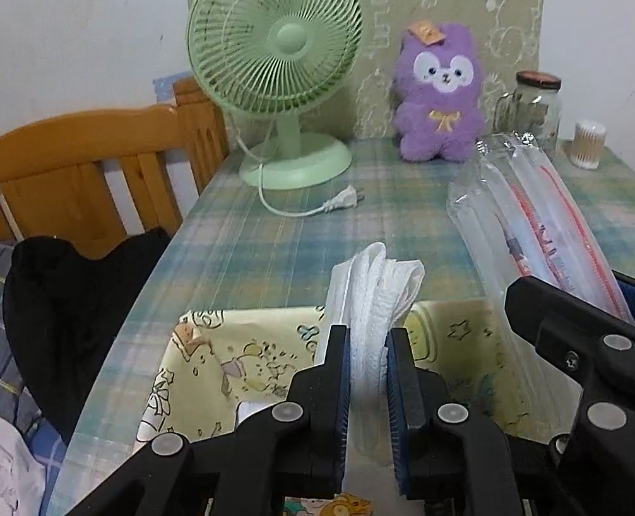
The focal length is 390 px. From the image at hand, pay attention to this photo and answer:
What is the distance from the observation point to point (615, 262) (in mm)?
337

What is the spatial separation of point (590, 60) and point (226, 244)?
0.677 metres

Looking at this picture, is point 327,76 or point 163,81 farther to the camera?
point 163,81

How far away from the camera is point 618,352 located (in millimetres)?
61

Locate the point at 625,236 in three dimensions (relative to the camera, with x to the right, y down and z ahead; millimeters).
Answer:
(375, -21, 366)

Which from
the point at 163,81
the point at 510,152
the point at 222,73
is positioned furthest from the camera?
the point at 163,81

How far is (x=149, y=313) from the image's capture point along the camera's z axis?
363 mm

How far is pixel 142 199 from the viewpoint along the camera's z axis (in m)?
0.745

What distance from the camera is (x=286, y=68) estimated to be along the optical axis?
1.286 feet

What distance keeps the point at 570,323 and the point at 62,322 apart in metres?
0.793

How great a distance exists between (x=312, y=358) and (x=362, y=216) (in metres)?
0.265

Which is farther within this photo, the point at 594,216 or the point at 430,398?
the point at 594,216

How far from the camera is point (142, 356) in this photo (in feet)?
1.050

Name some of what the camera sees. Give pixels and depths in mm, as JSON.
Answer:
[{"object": "wooden bed", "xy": [75, 161], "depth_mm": 695}, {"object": "cartoon-print fabric bin", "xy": [208, 363], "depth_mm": 225}, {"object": "folded white cloth", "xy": [372, 293], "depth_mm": 118}]

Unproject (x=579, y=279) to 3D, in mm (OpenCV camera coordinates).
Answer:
(83, 8, 104)

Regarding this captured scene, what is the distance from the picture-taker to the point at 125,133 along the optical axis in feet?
2.131

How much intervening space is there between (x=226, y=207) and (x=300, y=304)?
0.217 m

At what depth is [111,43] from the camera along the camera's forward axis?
1.841ft
